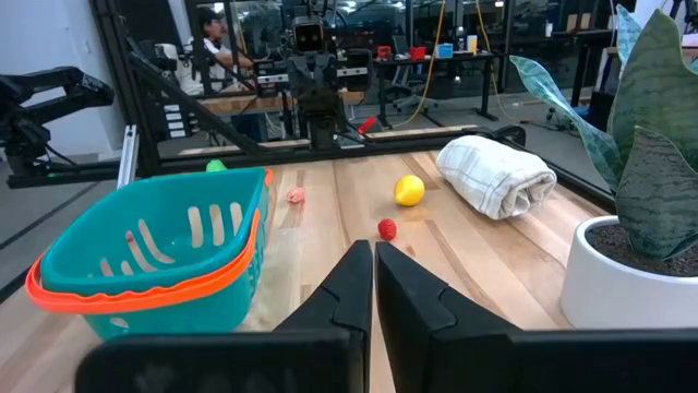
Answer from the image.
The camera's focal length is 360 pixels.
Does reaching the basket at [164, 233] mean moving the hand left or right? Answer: left
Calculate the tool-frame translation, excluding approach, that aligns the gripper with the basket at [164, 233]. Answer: left 23.7 cm, down 13.9 cm
